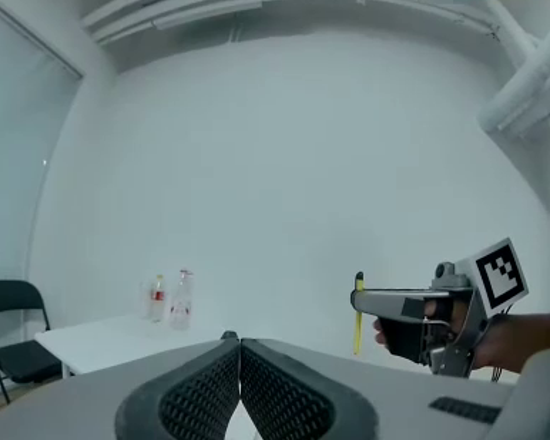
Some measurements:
The camera sees the point at (111, 154) at a depth of 1287 mm.
The distance from the camera to the point at (71, 91) is 1132 mm.
Comparing the point at (235, 316) with the point at (277, 135), the nearer to the camera is the point at (235, 316).
Looking through the camera, the point at (272, 285) is about 974 mm away.
Comparing the point at (415, 309) with the point at (156, 106), the nearer to the camera is the point at (415, 309).
